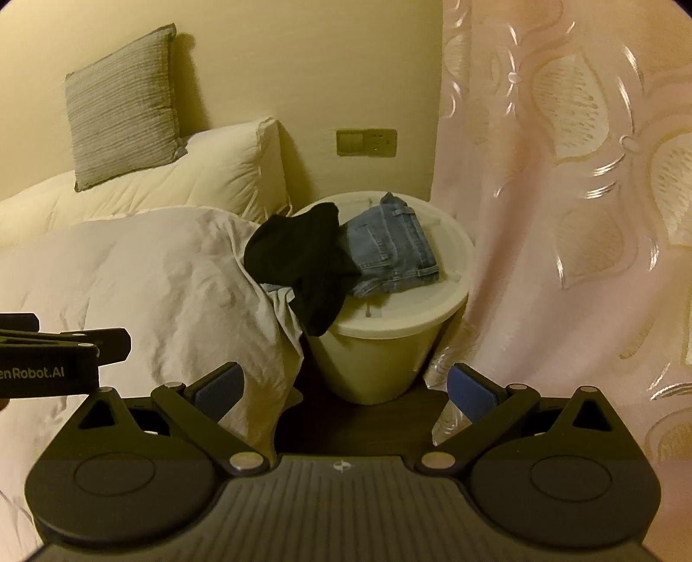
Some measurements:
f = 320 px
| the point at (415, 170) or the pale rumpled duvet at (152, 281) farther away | The point at (415, 170) |
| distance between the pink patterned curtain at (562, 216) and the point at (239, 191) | 69 centimeters |
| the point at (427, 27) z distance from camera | 58 centimeters |
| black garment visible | Yes |
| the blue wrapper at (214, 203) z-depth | Not found |
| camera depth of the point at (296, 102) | 74 centimeters |
